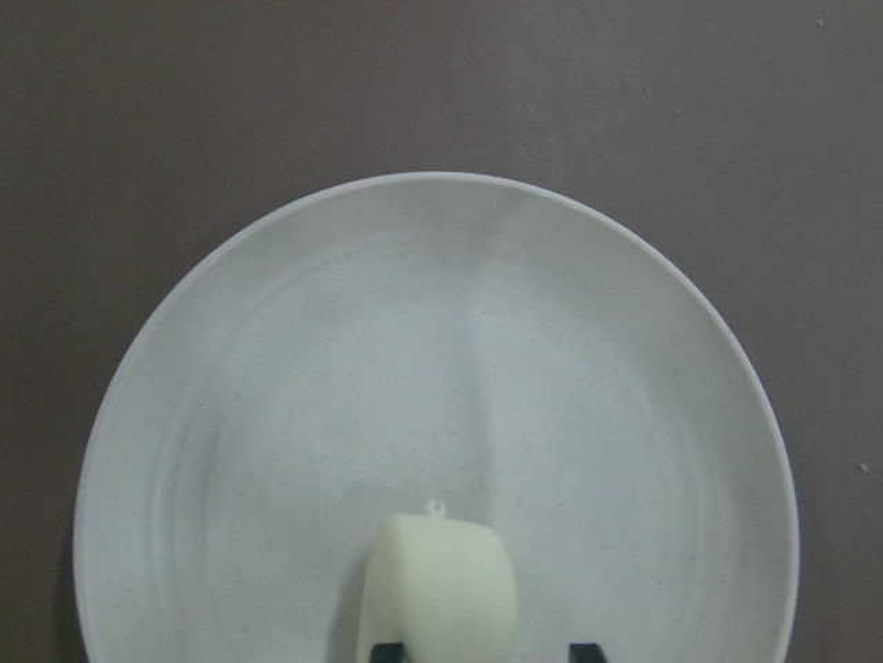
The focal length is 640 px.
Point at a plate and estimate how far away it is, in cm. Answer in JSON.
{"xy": [443, 316], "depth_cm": 21.2}
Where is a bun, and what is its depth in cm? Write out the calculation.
Position in the image: (443, 580)
Edges: (364, 581), (515, 581)
Size in pixels = 515 - 364 = 151 px
Actual size ≈ 4.3 cm
Distance = focal length × actual size / size in pixels = 640 × 4.3 / 151 = 18.2 cm
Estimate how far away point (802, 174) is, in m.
0.258
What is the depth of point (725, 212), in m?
0.248
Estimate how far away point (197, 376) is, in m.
0.186
